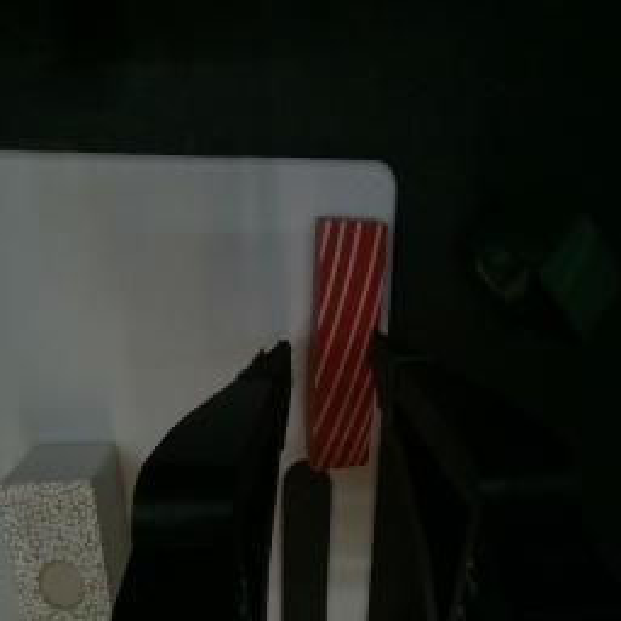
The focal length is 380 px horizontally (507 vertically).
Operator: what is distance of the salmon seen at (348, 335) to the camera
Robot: ~15.3cm
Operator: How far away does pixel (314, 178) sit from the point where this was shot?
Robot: ~15.1cm
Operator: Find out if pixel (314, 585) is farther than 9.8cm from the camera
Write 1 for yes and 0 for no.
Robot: 1
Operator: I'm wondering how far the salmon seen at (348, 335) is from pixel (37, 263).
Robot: ~13.1cm
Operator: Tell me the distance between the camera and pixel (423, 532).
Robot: ~10.4cm
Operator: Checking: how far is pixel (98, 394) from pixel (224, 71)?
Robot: ~11.8cm
